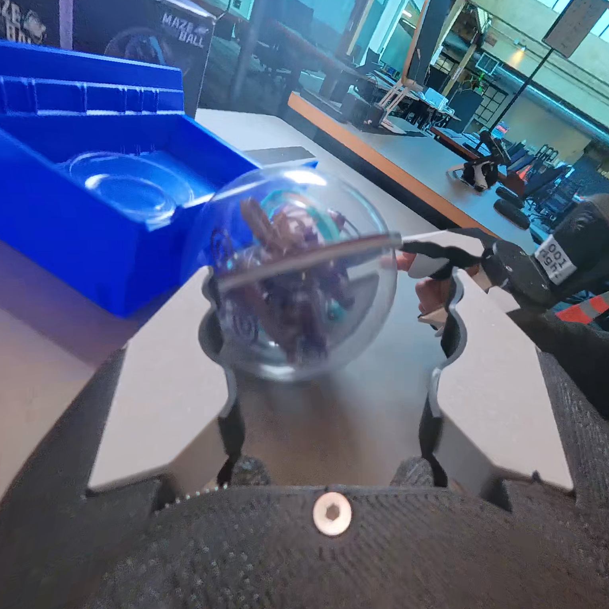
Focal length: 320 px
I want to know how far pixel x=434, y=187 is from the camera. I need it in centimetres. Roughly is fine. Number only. 77
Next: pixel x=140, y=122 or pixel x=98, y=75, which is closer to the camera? pixel x=98, y=75
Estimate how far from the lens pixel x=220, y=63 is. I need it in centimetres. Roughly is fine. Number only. 357
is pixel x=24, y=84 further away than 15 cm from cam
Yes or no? Yes
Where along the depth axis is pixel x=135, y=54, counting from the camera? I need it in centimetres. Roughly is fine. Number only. 38
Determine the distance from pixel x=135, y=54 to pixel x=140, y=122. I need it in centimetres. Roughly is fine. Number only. 7
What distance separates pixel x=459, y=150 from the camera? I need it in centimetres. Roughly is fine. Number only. 261
